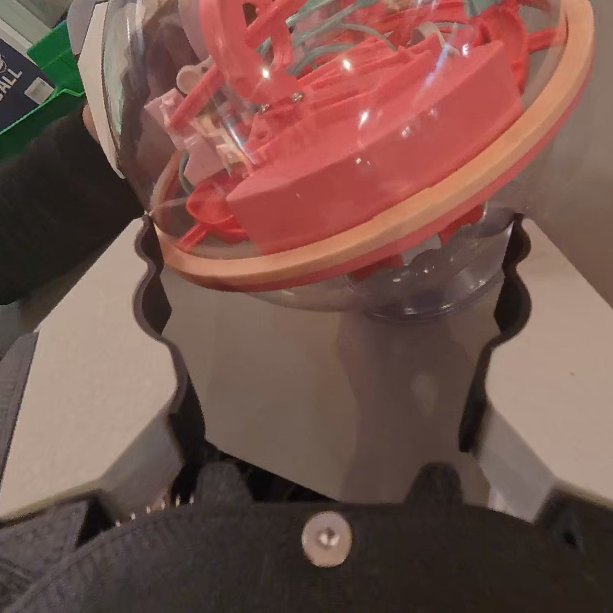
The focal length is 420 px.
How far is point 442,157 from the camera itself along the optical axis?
3.36 inches

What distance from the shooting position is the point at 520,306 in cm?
9.2

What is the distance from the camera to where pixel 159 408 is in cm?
7.3

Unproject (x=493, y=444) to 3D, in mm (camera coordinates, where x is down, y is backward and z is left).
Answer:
(22, -72, -31)

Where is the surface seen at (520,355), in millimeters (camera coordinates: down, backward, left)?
(8, -78, -40)

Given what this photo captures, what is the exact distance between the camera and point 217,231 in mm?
110

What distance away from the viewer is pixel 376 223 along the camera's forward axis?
9.0 cm

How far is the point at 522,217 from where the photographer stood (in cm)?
12.3

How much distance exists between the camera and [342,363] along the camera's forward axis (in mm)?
220

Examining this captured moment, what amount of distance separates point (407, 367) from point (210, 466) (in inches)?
5.82

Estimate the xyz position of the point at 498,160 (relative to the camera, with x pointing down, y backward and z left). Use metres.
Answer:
(-0.032, -0.084, -0.041)

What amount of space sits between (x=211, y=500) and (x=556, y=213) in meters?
0.19

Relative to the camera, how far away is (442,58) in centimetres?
8.5

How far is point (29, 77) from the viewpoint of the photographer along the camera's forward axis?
2.411 feet
